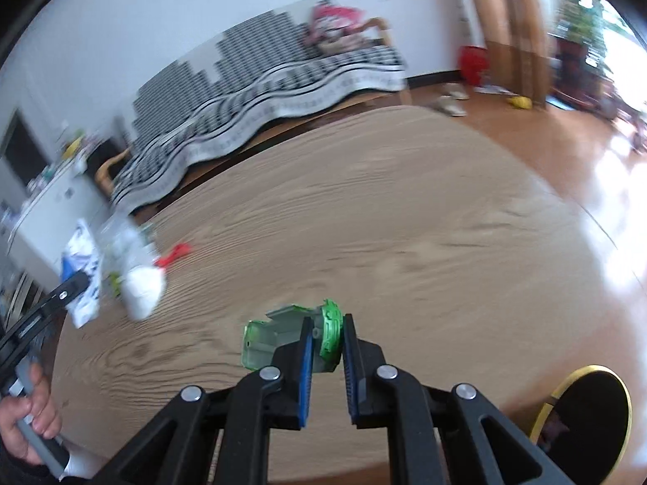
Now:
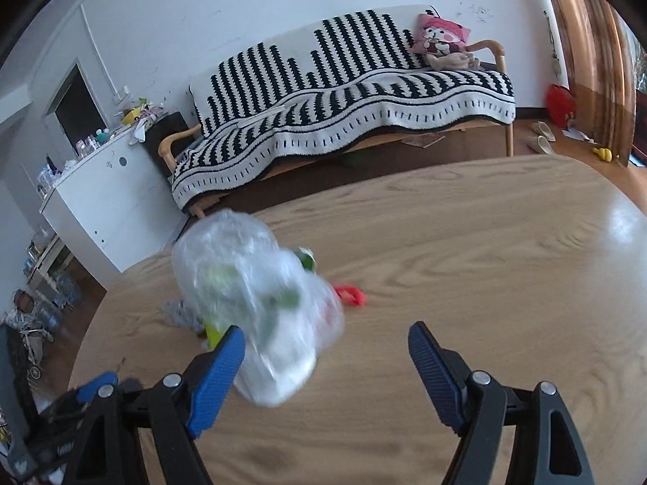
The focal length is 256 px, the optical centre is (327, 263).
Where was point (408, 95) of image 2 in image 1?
[294, 86]
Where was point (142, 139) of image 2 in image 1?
[83, 169]
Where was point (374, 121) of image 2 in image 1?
[264, 117]
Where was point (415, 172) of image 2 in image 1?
[251, 157]
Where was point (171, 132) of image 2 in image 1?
[106, 158]
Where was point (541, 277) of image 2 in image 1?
[303, 207]
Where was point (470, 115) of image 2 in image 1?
[354, 91]
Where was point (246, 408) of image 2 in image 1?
[136, 327]
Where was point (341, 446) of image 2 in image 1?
[169, 333]
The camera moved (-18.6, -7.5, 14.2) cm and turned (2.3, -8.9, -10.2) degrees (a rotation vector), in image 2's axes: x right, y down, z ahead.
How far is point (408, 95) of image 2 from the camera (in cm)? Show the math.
Match in image 1: (294, 86)
Lens distortion: too large to triangulate
Depth by eye ≈ 77.9 cm
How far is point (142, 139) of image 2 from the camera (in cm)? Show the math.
Match in image 1: (83, 169)
Lens distortion: too large to triangulate
Depth by eye ≈ 114.3 cm
